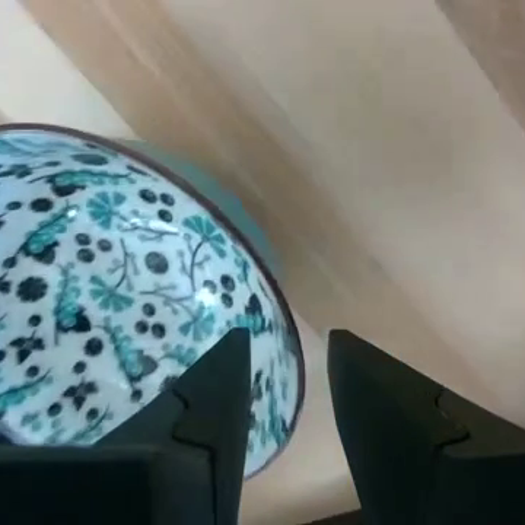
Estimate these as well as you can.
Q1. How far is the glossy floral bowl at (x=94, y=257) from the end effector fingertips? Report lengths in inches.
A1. ~4 inches

